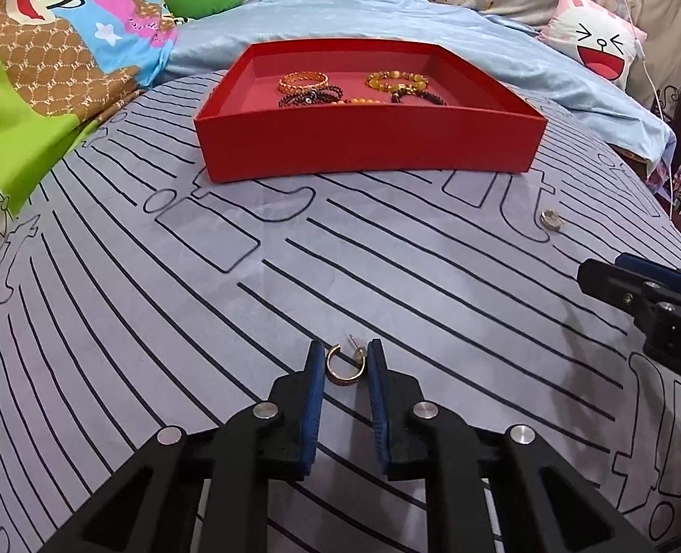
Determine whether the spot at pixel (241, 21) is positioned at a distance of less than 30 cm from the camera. No
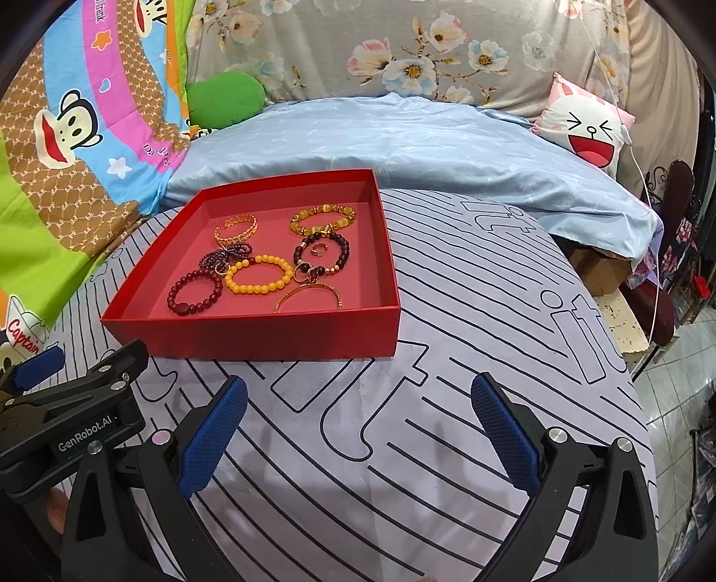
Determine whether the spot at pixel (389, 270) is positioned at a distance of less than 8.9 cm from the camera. No
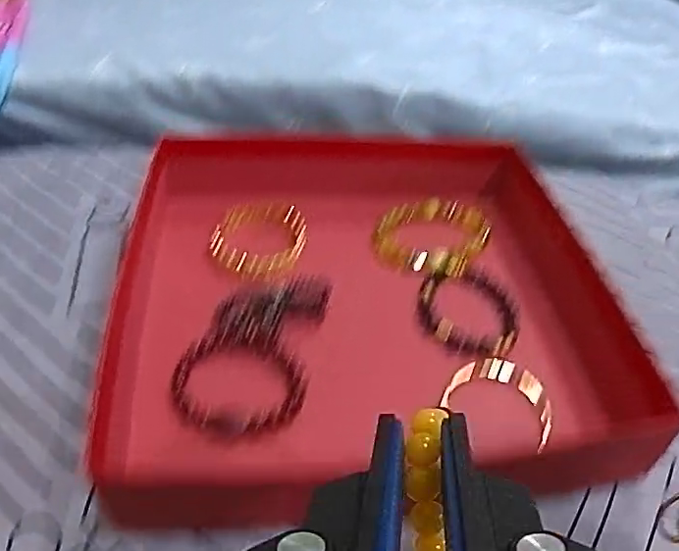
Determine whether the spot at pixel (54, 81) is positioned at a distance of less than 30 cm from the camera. No
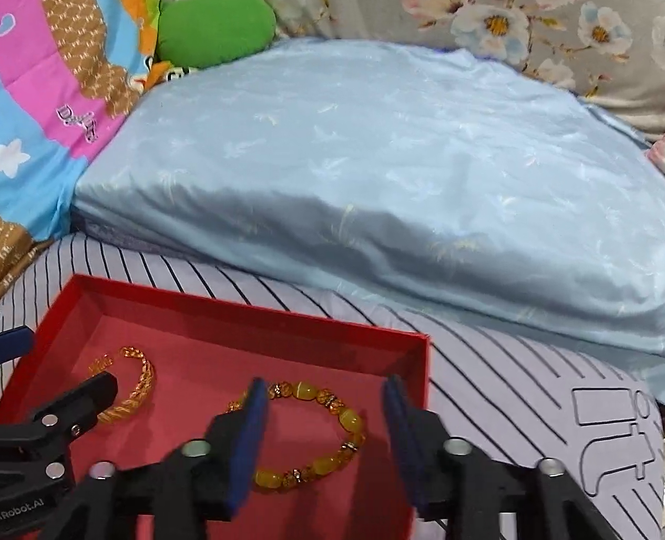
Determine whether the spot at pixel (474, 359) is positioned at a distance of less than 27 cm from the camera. Yes
